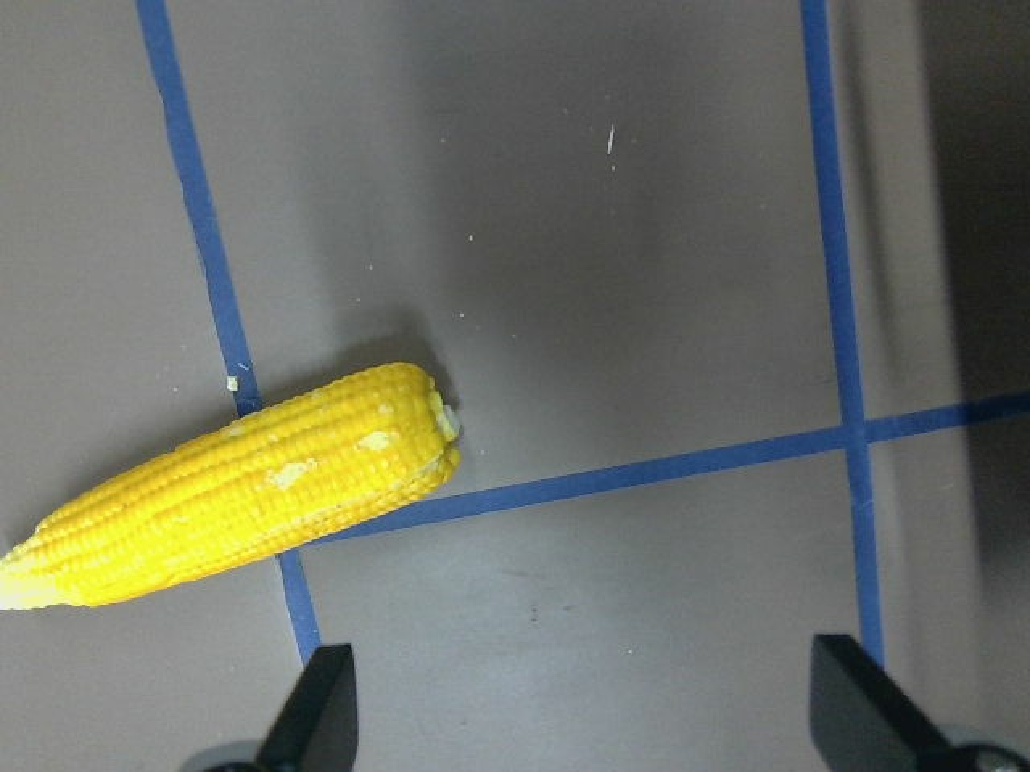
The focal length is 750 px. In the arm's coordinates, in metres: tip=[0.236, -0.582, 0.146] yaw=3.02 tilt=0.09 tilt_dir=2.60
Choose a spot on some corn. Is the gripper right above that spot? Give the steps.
Corn: at (324, 462)
Going straight down, the gripper lands at: (522, 474)
Offset right in the picture ≈ -0.070 m
Offset up in the picture ≈ 0.021 m
Picture right, in the arm's axes = (cos(yaw), sin(yaw)) = (cos(3.02), sin(3.02)) = (-0.993, 0.121)
Picture up, in the arm's axes = (-sin(yaw), cos(yaw)) = (-0.121, -0.993)
Move = offset right × picture right + offset up × picture up = -0.070 × (-0.993, 0.121) + 0.021 × (-0.121, -0.993) = (0.067, -0.029) m
Goal = tip + move = (0.236, -0.582) + (0.067, -0.029) = (0.303, -0.611) m
Length of the move = √(0.067² + (-0.029)²) = 0.073 m
Lined up (within 0.02 m)? 0.073 ≥ 0.02, so no
